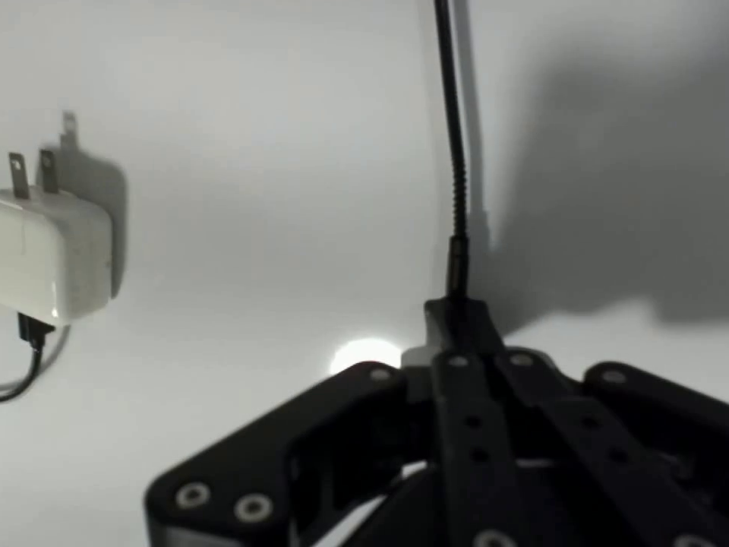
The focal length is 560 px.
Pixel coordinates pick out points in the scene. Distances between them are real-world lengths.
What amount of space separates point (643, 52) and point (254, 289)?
145 millimetres

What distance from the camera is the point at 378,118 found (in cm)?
17.4

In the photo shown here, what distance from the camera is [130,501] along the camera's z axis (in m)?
0.27

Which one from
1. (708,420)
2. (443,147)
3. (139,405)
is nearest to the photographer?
(708,420)

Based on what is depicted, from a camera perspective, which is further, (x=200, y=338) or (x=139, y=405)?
(x=139, y=405)

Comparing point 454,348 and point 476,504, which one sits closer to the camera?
point 476,504

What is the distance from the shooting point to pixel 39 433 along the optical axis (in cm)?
28.4

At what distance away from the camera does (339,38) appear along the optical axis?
172 millimetres

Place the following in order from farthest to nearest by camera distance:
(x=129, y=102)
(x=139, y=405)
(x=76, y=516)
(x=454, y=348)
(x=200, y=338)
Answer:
(x=76, y=516) > (x=139, y=405) > (x=200, y=338) > (x=129, y=102) > (x=454, y=348)

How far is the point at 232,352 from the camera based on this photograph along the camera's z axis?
0.731 ft

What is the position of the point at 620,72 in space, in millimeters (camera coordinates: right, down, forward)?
(68, -53, 148)

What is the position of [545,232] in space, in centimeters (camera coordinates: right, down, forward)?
(5.4, -1.2, 16.7)

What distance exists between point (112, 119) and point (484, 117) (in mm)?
139

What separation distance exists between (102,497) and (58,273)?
0.14 m

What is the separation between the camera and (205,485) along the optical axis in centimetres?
8.7

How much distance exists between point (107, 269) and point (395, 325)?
120 mm

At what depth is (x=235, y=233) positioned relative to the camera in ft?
0.68

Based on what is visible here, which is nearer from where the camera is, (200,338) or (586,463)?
(586,463)

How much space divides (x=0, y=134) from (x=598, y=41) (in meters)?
0.23

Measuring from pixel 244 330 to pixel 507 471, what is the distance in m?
0.15

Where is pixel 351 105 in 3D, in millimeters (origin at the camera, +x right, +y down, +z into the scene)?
(-4, -53, 176)

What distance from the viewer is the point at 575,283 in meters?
0.17

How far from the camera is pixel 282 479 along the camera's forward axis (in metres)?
0.09
